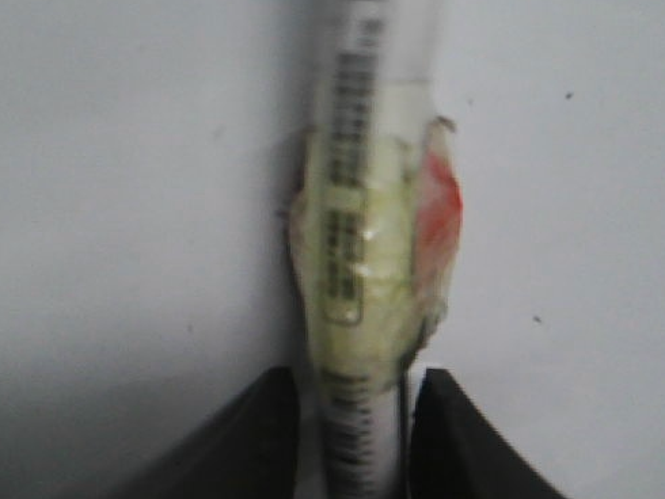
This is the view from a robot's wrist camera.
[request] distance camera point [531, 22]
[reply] ~11.1 cm
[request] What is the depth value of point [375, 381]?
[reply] ~9.7 cm
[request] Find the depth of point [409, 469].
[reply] ~11.5 cm
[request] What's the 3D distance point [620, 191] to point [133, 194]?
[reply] ~9.2 cm
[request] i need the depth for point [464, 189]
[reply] ~12.0 cm
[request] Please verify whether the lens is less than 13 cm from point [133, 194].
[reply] Yes
